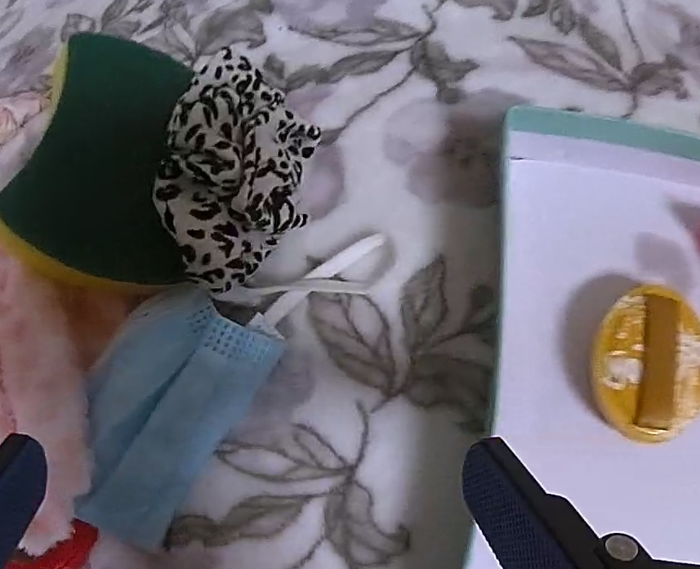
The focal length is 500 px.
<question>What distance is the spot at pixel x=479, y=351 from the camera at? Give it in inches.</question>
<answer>Roughly 6.7 in.</answer>
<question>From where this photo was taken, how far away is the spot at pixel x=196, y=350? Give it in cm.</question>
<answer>The depth is 14.9 cm.</answer>
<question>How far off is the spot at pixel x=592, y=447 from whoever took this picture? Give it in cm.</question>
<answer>15.3 cm, roughly.</answer>
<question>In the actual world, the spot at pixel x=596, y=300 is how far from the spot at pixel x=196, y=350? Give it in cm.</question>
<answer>About 14.1 cm apart.</answer>
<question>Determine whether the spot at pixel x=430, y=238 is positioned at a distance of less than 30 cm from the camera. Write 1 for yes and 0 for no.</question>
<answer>1</answer>
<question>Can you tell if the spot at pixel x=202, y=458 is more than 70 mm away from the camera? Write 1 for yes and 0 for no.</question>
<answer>1</answer>
